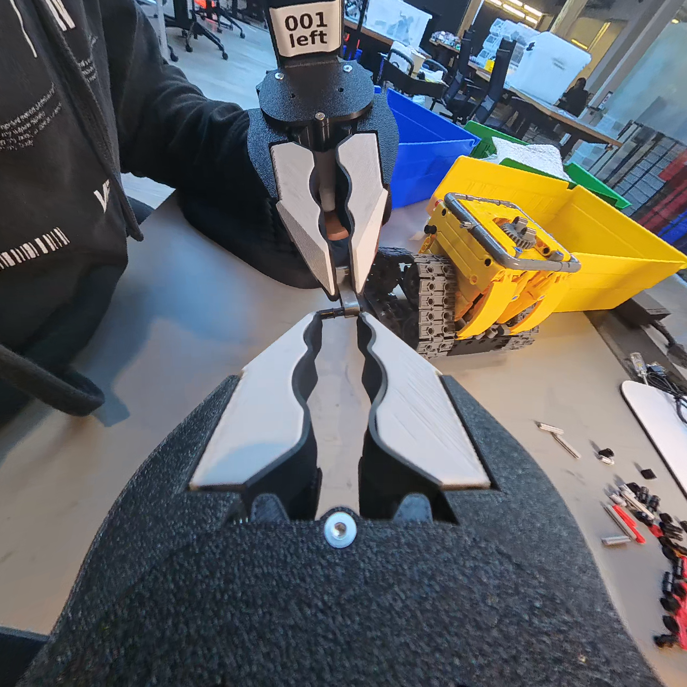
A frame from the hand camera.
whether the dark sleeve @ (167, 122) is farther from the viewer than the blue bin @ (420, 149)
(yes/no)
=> No.
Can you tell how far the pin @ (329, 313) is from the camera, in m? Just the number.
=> 0.150
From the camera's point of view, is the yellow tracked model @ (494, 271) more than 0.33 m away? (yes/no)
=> No.
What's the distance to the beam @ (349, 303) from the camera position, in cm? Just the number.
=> 15.0
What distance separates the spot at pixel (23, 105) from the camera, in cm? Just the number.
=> 13.5
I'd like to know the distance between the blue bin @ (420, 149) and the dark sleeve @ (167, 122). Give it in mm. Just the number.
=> 287
